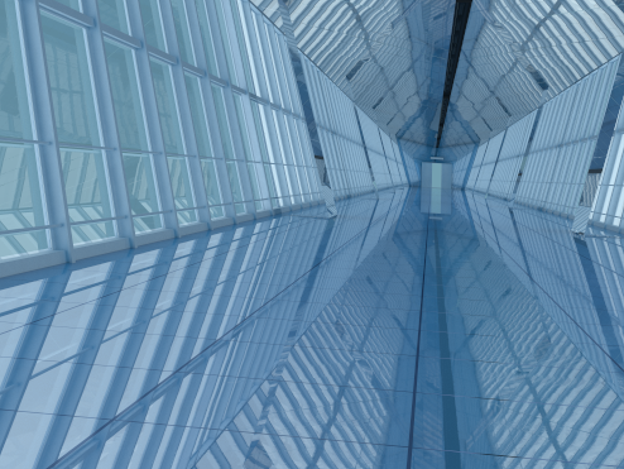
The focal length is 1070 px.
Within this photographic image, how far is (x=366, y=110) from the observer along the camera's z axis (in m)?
59.9

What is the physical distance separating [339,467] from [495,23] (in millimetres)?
17349

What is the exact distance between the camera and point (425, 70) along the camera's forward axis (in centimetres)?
3035

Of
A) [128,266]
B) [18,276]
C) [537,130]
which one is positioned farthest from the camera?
[537,130]

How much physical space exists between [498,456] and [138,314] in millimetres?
3247

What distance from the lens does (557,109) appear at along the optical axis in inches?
1579

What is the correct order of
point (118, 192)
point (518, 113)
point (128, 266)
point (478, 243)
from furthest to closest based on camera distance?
point (518, 113)
point (478, 243)
point (118, 192)
point (128, 266)

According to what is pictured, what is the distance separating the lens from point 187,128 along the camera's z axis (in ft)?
51.1

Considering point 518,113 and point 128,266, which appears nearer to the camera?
point 128,266

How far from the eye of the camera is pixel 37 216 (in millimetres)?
27494

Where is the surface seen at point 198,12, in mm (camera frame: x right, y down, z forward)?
(-3458, -6354, 32646)

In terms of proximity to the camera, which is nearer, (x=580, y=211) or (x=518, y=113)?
(x=580, y=211)

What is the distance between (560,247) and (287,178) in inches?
264

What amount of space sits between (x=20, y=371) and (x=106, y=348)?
720mm

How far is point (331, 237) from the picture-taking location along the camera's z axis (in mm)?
15740

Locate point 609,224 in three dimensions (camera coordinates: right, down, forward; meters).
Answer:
(5.55, -0.20, 21.42)

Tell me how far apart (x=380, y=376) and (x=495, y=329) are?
6.61 ft

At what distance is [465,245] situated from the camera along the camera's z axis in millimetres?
15667

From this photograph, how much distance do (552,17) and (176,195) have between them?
11086mm

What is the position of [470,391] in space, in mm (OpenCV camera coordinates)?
(670, 611, 5108)

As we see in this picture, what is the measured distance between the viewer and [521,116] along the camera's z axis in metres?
59.0

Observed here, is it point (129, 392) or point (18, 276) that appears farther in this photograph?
point (18, 276)

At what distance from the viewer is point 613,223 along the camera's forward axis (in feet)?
70.3
